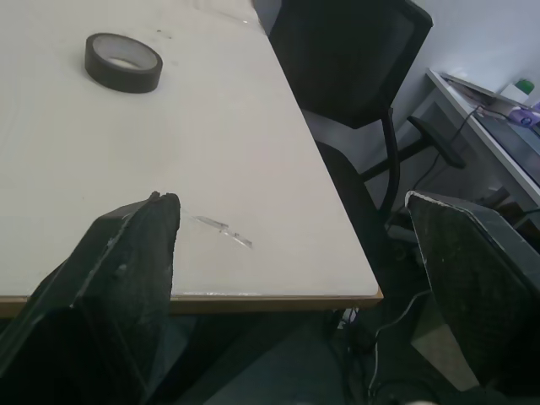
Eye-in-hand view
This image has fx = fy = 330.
I need the depth offset of point x=438, y=85 relative to point x=481, y=311, please. No need to be exact. 965 millimeters
Depth-wise, which is further back, point x=305, y=267 or the black office chair at x=354, y=51? the black office chair at x=354, y=51
At what distance from the camera does point x=310, y=12 appear? No need to be exact. 811 millimeters
Any idea how far point x=132, y=218 is from the black office chair at x=354, y=51? No need to be exact. 932 millimeters
Looking at this photo, what's the depth of point x=132, y=218? No need to be exact. 72 millimeters
Could you estimate how far point x=157, y=94 is from the camera? No need to be exact. 292 millimeters
